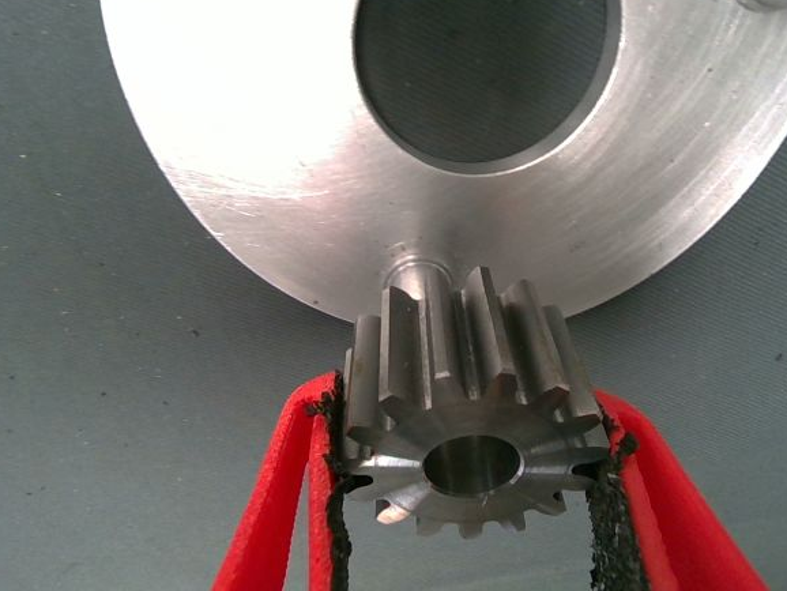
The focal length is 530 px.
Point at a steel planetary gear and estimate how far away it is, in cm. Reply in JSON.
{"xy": [471, 407], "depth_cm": 7.4}
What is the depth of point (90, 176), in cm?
11.0
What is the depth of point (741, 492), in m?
0.192
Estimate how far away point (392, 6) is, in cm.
9.8
